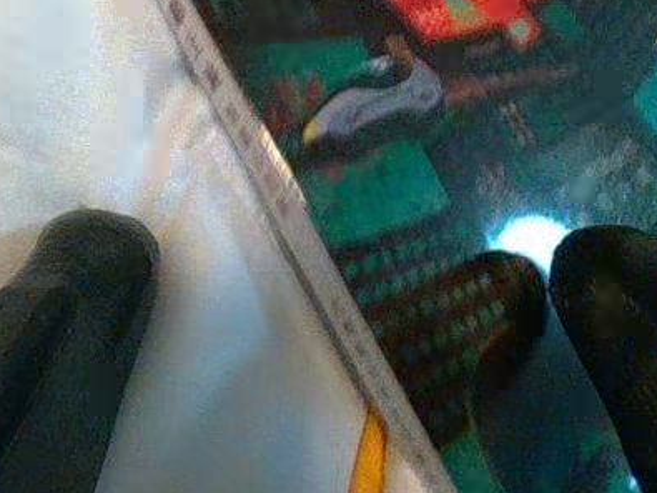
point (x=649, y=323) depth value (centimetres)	7.8
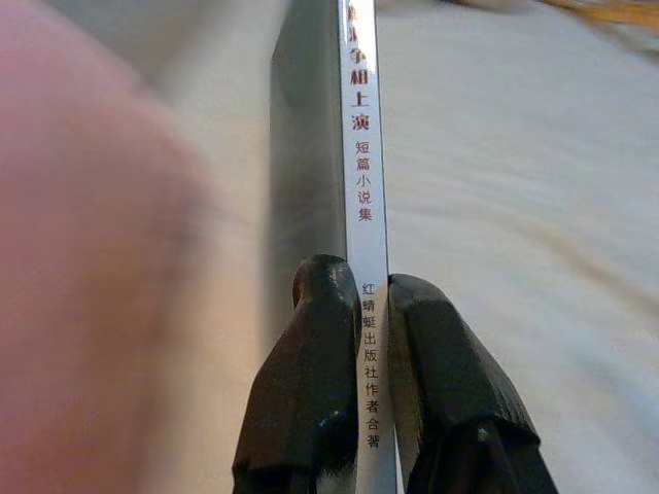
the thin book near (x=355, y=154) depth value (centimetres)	9.7
